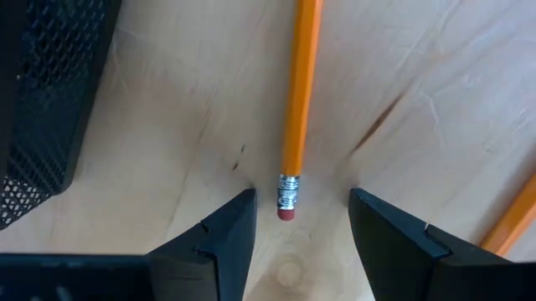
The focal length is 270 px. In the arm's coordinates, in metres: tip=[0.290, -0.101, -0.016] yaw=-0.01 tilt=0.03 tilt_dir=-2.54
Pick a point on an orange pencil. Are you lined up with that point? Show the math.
Orange pencil: at (289, 188)
Where the gripper would land: (295, 200)
Error right in the picture ≈ -0.003 m
Error up in the picture ≈ 0.009 m
Picture right, in the arm's axes = (cos(yaw), sin(yaw)) = (cos(-0.01), sin(-0.01)) = (1.000, -0.010)
Picture up, in the arm's axes = (-sin(yaw), cos(yaw)) = (0.010, 1.000)
Move = error right * picture right + error up * picture up = -0.003 * (1.000, -0.010) + 0.009 * (0.010, 1.000) = (-0.003, 0.009) m
Target = tip + move = (0.290, -0.101) + (-0.003, 0.009) = (0.287, -0.092) m
Length of the move = sqrt((-0.003)^2 + 0.009^2) = 0.009 m
Lined up (within 0.02 m)? 0.009 < 0.02, so yes
